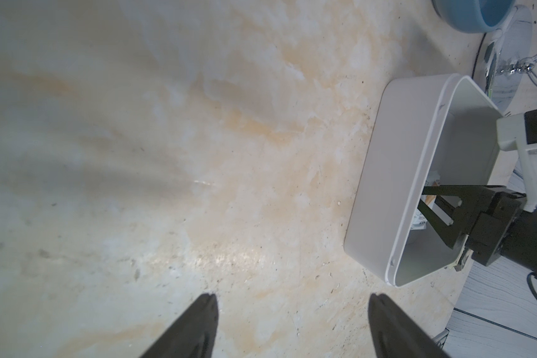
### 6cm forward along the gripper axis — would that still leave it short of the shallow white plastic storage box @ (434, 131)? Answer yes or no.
Yes.

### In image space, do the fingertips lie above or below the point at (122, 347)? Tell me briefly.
In the photo, the fingertips are above the point at (122, 347).

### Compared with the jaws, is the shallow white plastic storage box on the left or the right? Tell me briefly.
Right!

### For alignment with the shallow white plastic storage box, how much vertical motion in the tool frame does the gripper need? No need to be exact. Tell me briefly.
4cm up in the tool frame.

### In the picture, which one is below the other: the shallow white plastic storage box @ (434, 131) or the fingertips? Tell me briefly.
In the picture, the fingertips are below the shallow white plastic storage box @ (434, 131).

